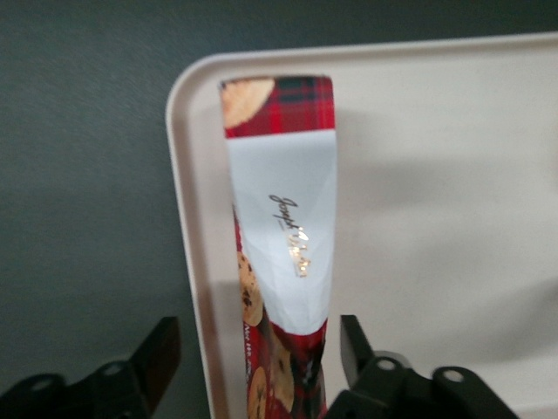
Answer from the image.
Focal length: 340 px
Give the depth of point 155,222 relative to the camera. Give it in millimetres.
207 mm
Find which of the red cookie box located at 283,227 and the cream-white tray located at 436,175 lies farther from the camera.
the cream-white tray
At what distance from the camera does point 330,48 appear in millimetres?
187 mm
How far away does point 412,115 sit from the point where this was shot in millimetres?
203 mm
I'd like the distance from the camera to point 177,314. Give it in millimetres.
221 mm
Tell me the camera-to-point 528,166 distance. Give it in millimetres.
214 mm
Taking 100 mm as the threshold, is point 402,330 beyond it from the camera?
yes
